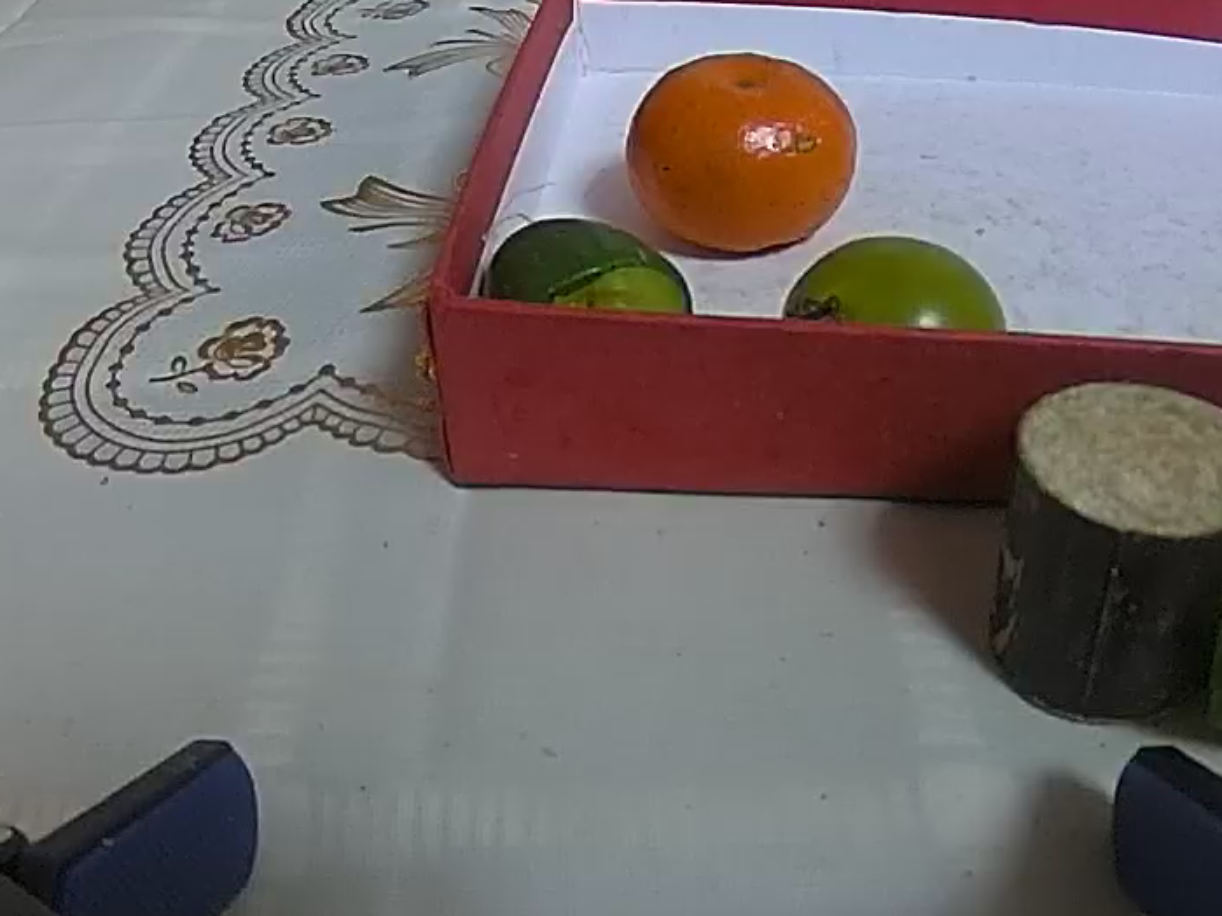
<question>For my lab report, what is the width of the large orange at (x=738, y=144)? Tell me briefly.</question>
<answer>It's about 4.6 centimeters across.</answer>
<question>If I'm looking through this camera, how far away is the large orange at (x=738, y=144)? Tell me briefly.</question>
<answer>24.4 centimeters.</answer>
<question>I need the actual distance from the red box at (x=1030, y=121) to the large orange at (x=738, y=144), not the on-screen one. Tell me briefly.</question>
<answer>The distance is about 11.2 centimeters.</answer>
